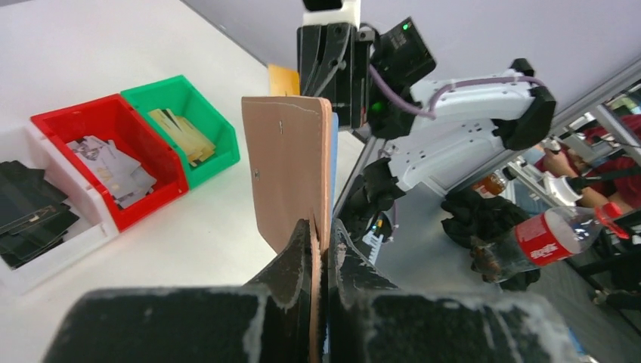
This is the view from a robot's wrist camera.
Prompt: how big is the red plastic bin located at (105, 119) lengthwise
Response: 7.1 in.

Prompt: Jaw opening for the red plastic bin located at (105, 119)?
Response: 4.7 in.

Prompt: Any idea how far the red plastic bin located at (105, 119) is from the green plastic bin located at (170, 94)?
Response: 4.6 in.

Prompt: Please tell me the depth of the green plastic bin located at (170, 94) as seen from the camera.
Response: 23.0 in.

